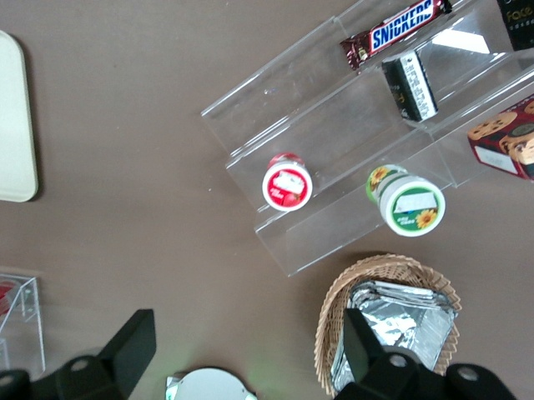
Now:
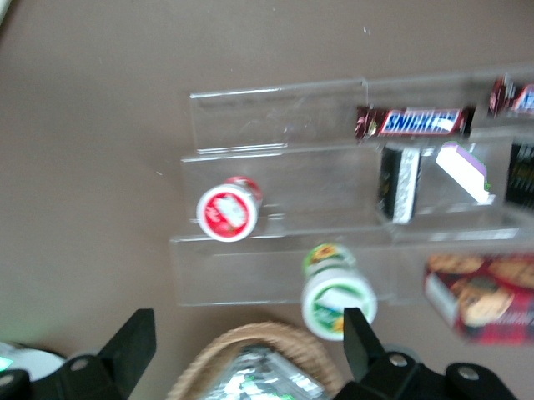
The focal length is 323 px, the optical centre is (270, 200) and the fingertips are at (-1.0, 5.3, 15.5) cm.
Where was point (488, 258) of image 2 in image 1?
[521, 104]
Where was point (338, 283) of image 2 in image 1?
[404, 190]
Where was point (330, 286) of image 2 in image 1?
[399, 195]
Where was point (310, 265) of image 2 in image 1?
[374, 190]
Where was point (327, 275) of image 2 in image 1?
[391, 189]
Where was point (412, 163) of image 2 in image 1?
[413, 63]
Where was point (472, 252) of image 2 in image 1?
[505, 106]
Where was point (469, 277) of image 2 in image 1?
[511, 128]
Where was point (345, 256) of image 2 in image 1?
[396, 169]
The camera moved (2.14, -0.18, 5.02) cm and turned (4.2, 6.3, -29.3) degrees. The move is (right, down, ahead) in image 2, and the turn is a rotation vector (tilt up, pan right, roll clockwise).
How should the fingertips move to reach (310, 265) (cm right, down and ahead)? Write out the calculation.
In image 1: (374, 190)
Lens distortion: small
Corrected for the turn = (374, 190) rotated by (-4.2, -6.3, 29.3) degrees = (324, 255)
Disparity in x = 324 - 310 = 14 px
Pixels from centre = 324 - 270 = 54 px
Depth = (focal length × move right - pixels from centre × move ahead) / disparity = (323 × 2.14 - 54 × 5.02) / 14 = (691.22 - 271.08) / 14 = 420.14 / 14 = 30.0 cm
Right of the camera = (x - centre x) × depth / focal length = (310 - 270) × 30.0 / 323 = 3.7 cm
Down from the camera = (y - centre y) × depth / focal length = (265 - 200) × 30.0 / 323 = 6.0 cm
Offset = (right, down, depth) - fingertips = (3.7, 6.0, 30.0) - (-1.0, 5.3, 15.5) = (4.7, 0.7, 14.5) cm
If I closed now, would that point be between the fingertips? no
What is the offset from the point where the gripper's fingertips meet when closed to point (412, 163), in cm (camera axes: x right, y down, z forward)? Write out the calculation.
In image 1: (413, 63)
Lens distortion: small
Corrected for the turn = (413, 63) rotated by (-4.2, -6.3, 29.3) degrees = (410, 167)
Disparity in y = 167 - 163 = 4 px, too small to triangulate
Estimated depth ≈ 31.3 cm
Right of the camera = (x - centre x) × depth / focal length = (412 - 270) × 31.3 / 323 = 13.8 cm
Down from the camera = (y - centre y) × depth / focal length = (163 - 200) × 31.3 / 323 = -3.6 cm
Offset = (right, down, depth) - fingertips = (13.8, -3.6, 31.3) - (-1.0, 5.3, 15.5) = (14.8, -8.9, 15.8) cm
If I closed now, would that point be between the fingertips? no
